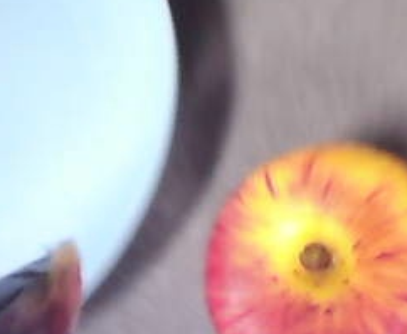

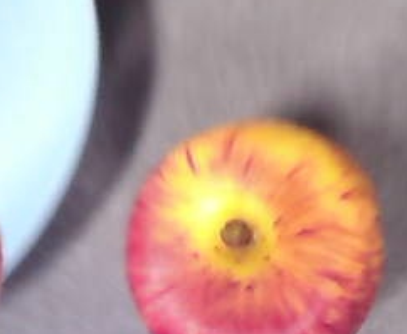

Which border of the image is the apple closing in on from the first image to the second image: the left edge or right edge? Left edge
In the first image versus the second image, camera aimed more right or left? Left
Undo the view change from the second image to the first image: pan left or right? Right
